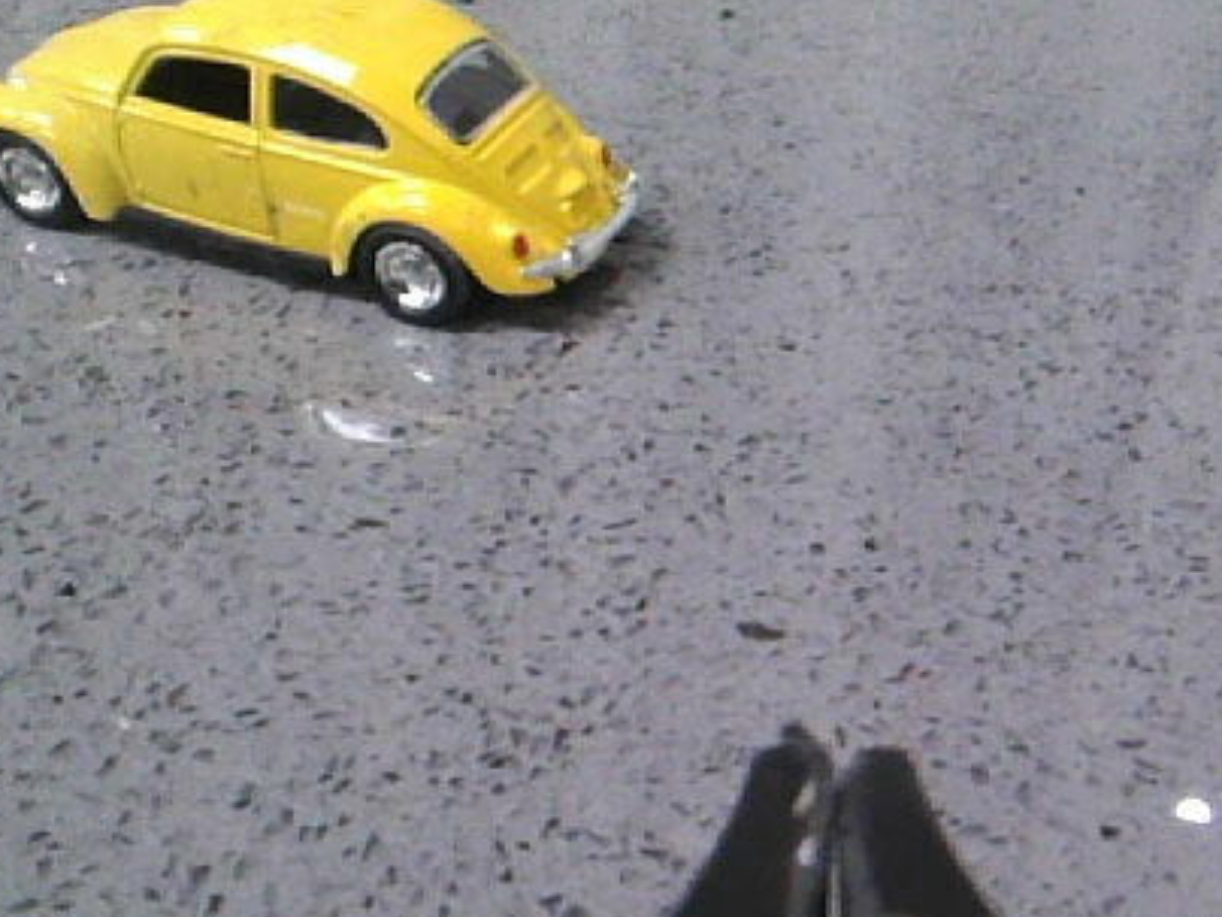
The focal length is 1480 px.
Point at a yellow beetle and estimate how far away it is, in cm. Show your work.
Position in the image: (319, 113)
Endpoints: (33, 54), (630, 212)
Size in pixels = √((630 − 33)² + (212 − 54)²) = 618 px
Physical size ≈ 10.2 cm
Depth = focal length × physical size ÷ size in pixels = 1480 × 10.2 ÷ 618 = 24.4 cm
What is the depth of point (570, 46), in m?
0.330
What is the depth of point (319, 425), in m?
0.217
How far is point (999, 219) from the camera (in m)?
0.285
